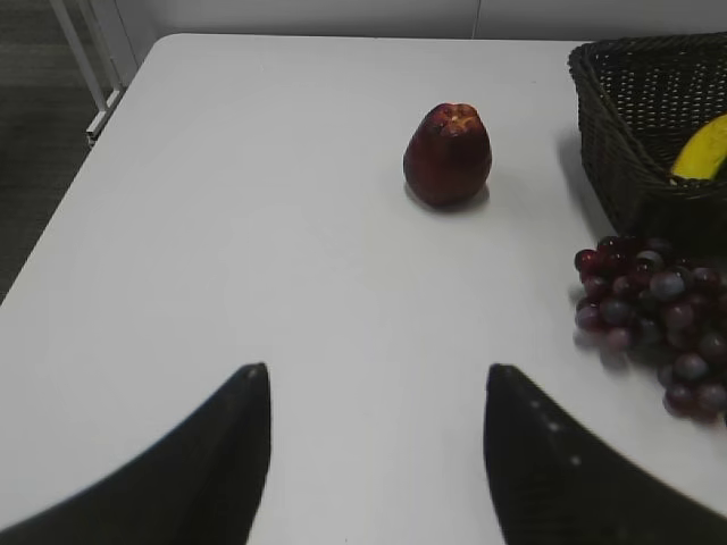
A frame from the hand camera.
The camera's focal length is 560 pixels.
<question>distance camera the banana near (704, 149)</question>
<answer>17.5 inches</answer>
<question>i need the depth for pixel (583, 294)</question>
<answer>16.8 inches</answer>
<question>Less than 10 inches between the lens and pixel (441, 130)?</question>
<answer>No</answer>
<question>camera to pixel (545, 495) distance pls</question>
<answer>3.3 inches</answer>
